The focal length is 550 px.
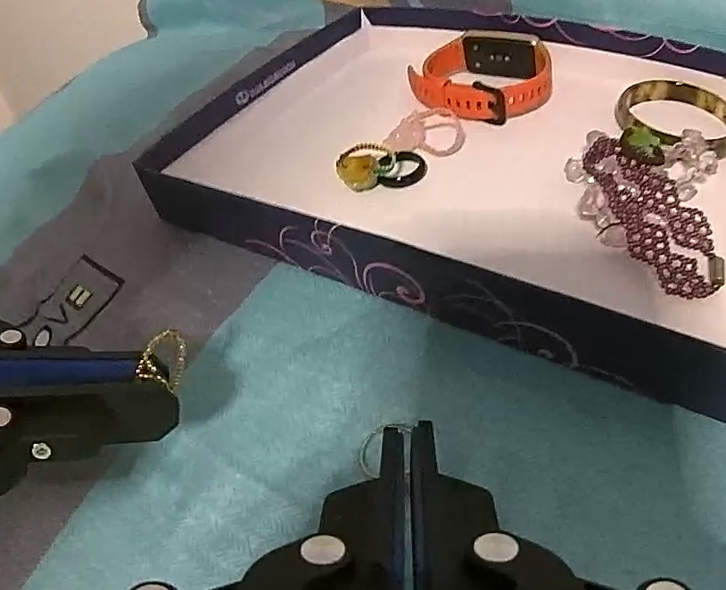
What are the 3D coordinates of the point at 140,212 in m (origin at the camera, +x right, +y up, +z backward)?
(-0.113, 0.042, -0.258)

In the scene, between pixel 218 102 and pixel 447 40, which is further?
pixel 447 40

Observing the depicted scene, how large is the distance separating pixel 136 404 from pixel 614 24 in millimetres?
330

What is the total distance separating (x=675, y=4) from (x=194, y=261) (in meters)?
0.304

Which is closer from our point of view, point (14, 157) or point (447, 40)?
point (447, 40)

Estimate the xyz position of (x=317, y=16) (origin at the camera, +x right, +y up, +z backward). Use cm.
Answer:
(-4.2, 23.7, -42.2)

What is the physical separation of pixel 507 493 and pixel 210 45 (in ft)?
1.419

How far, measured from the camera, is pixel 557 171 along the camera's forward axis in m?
0.210

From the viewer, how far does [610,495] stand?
0.401 ft

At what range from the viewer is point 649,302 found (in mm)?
158

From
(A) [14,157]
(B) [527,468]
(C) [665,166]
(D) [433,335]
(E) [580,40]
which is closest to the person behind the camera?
(B) [527,468]

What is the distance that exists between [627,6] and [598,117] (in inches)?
4.51

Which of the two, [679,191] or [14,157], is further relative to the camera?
[14,157]

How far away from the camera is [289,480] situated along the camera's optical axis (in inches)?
5.78

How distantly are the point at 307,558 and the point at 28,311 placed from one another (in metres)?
0.217

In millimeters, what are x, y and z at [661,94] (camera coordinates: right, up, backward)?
(148, 102, -232)

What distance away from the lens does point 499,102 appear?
23.1 centimetres

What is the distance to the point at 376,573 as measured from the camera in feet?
0.246

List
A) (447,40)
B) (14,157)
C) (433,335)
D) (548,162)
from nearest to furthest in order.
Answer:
(433,335) < (548,162) < (447,40) < (14,157)

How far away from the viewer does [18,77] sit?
0.976 metres

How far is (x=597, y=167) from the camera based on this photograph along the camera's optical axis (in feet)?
0.607

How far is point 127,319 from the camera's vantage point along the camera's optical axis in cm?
20.9
